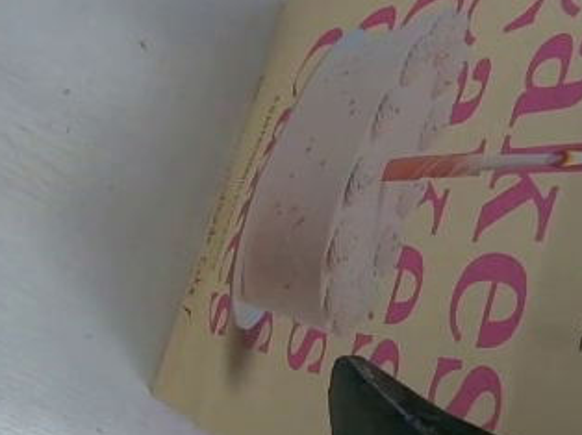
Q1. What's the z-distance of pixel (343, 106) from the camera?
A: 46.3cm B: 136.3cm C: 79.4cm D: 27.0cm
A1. D: 27.0cm

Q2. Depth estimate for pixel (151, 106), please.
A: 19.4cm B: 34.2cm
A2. B: 34.2cm

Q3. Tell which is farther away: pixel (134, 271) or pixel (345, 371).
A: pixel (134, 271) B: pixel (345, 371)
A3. A: pixel (134, 271)

